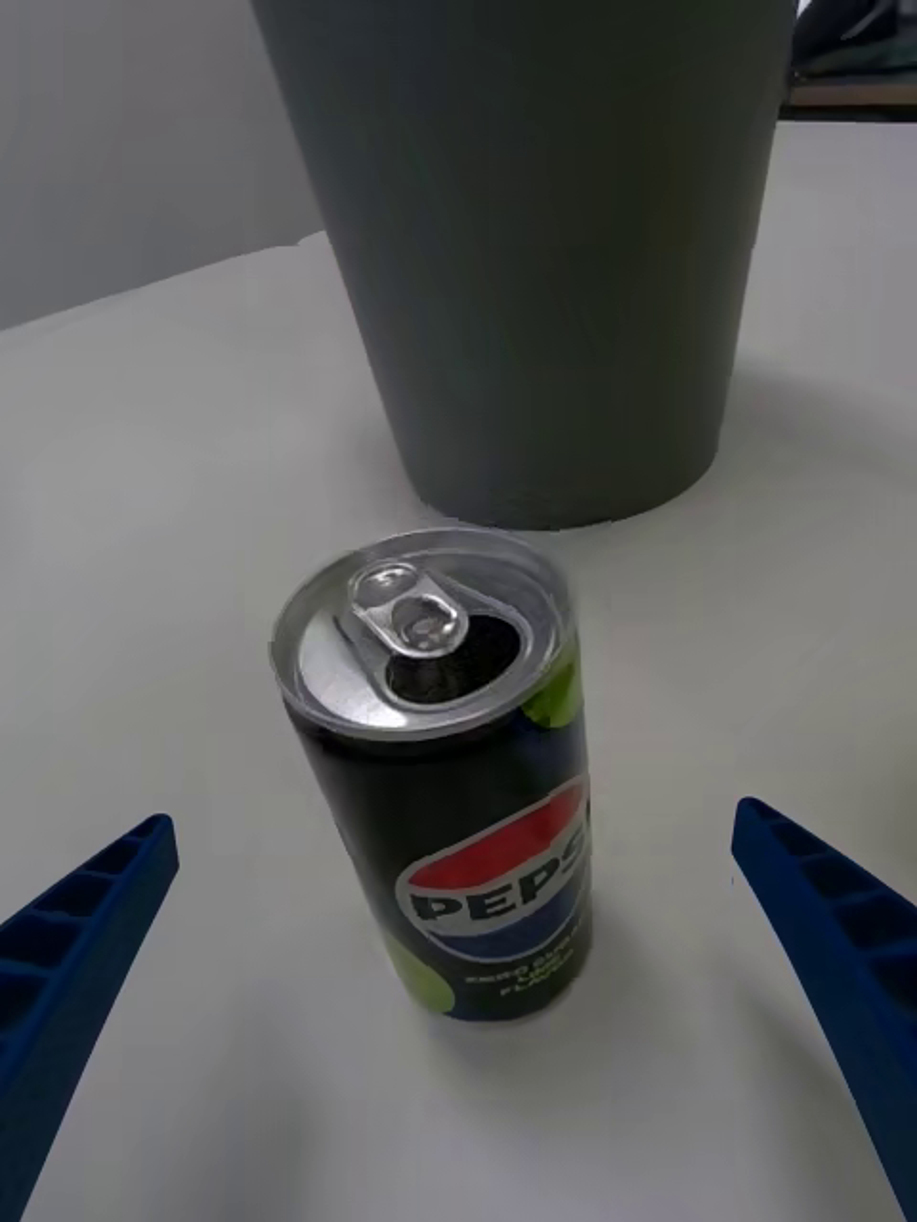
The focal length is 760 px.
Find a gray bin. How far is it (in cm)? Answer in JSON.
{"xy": [537, 247], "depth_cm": 24.3}
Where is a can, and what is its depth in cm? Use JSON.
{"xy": [451, 781], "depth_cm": 11.4}
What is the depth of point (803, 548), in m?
0.29
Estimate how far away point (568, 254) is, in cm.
24.4
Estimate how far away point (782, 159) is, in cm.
78.5
